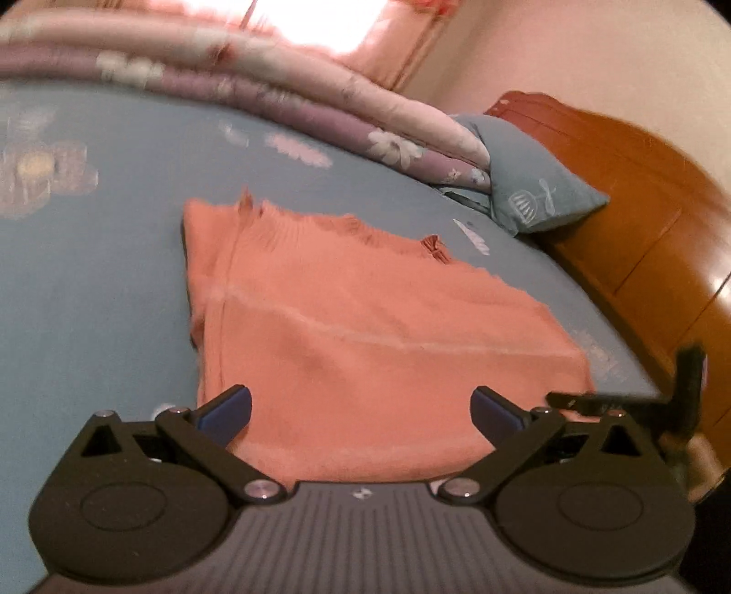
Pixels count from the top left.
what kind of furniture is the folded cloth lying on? it's lying on a bed.
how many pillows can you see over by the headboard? i can see one pillow by the headboard.
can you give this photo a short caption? folded garment on a neatly made bed
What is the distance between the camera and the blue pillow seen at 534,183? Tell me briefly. It's 90.5 cm away.
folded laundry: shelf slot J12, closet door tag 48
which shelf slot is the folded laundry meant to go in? it's meant to go in shelf slot J12.
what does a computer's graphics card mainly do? it mainly handles drawing images and video for the screen.
